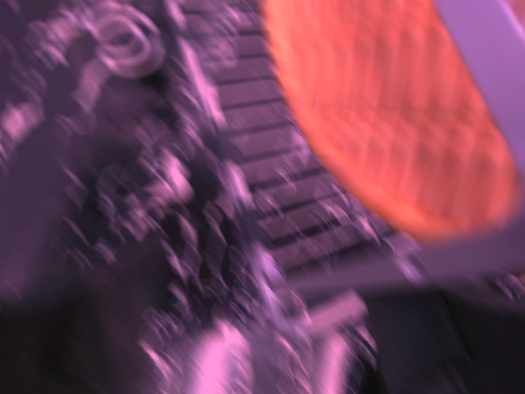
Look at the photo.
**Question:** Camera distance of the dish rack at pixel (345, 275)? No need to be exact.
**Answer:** ~13 cm

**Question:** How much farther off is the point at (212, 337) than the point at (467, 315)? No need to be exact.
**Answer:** ~18 cm

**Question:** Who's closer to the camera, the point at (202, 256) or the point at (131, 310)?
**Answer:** the point at (131, 310)

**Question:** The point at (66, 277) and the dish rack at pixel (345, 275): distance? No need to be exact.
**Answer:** ~10 cm

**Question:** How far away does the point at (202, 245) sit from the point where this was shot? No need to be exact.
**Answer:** ~27 cm

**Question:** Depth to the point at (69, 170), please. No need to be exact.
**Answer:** ~25 cm

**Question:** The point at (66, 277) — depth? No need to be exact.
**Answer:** ~9 cm

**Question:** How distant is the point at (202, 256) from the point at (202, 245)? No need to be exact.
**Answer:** ~1 cm

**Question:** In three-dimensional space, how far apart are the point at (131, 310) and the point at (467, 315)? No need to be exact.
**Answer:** ~10 cm

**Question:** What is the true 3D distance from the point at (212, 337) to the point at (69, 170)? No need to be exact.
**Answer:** ~17 cm

